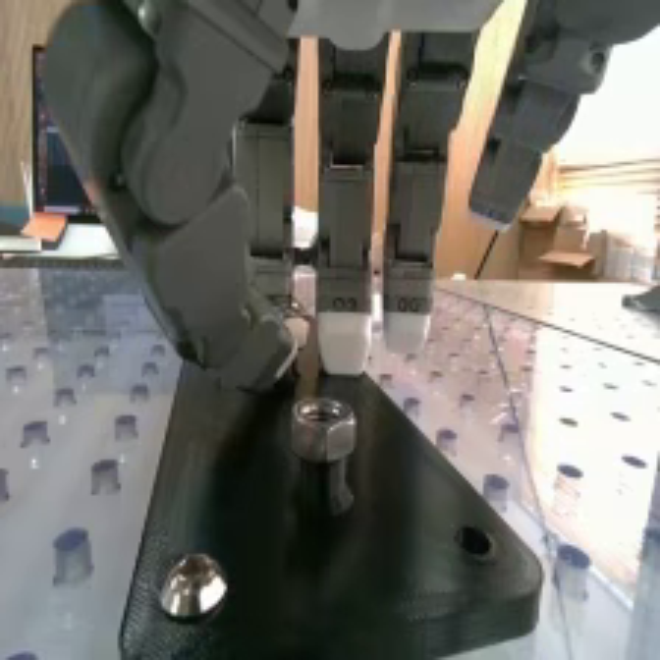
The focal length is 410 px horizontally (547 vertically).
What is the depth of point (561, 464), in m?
0.12
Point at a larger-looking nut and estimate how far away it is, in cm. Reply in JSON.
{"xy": [325, 428], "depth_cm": 7.7}
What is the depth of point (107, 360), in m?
0.18
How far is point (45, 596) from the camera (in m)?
0.07
